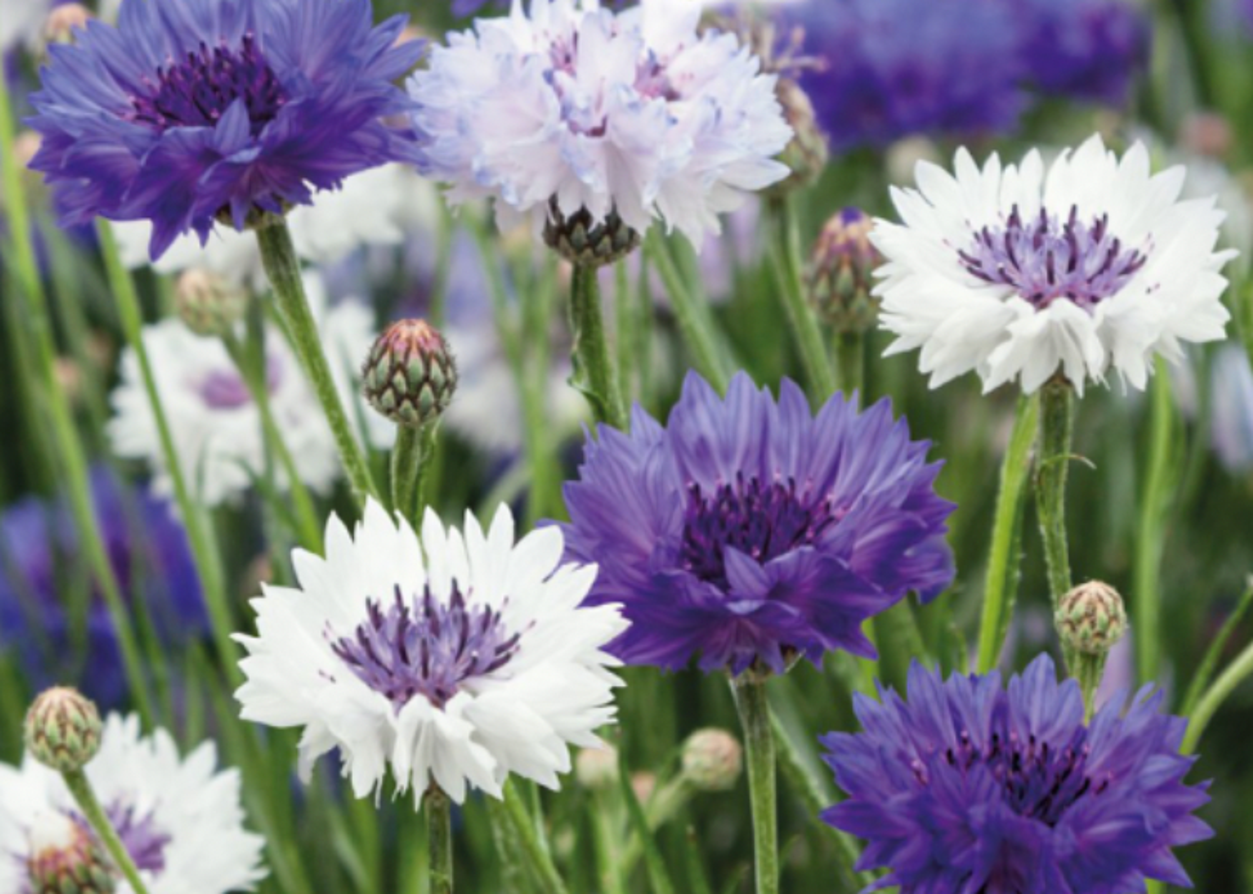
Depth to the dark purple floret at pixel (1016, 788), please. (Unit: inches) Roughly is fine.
It's roughly 14 inches from the lens.
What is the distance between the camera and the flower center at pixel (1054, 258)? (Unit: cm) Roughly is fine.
38 centimetres.
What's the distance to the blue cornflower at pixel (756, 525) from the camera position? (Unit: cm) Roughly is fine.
It's roughly 36 centimetres from the lens.
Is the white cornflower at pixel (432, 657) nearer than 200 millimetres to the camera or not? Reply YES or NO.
NO
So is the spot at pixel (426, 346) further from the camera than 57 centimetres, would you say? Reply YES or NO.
NO
